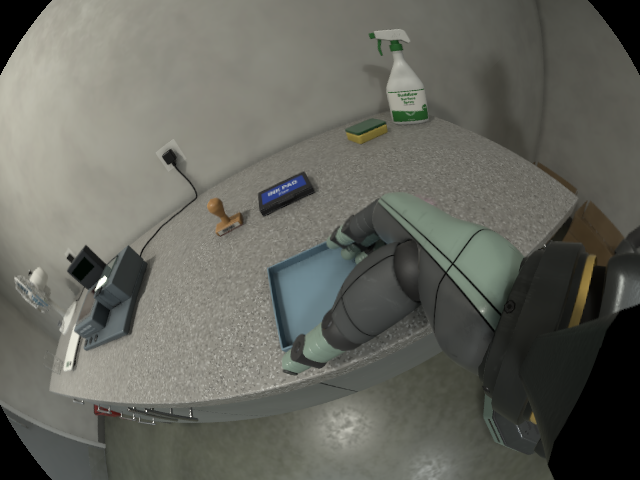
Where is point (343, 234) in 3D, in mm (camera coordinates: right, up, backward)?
(22, 5, -205)

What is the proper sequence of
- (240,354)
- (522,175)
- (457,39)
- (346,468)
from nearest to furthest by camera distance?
1. (240,354)
2. (522,175)
3. (457,39)
4. (346,468)

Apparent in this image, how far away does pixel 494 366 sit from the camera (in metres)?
0.041

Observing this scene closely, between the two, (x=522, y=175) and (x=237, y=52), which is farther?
(x=237, y=52)

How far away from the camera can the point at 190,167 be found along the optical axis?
0.574 meters

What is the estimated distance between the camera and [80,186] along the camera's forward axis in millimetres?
424

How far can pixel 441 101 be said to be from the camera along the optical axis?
63.2 cm

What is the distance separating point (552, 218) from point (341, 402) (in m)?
1.077

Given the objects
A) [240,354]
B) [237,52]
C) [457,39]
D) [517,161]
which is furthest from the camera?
[457,39]

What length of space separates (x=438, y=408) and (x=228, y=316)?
1.015 metres

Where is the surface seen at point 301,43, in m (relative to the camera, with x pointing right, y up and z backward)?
(-0.052, 0.548, -0.428)

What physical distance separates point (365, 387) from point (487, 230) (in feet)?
2.804

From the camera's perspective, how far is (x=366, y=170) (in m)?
0.401

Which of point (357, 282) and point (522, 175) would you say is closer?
point (357, 282)

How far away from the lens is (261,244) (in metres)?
0.352

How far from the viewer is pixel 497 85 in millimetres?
597

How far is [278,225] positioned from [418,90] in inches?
18.78

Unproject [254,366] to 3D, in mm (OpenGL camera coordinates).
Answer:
(-75, -145, -212)

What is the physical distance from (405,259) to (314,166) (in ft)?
1.427

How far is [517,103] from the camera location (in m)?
0.673

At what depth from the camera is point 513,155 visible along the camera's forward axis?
29.7 cm

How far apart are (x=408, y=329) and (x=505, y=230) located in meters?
0.190
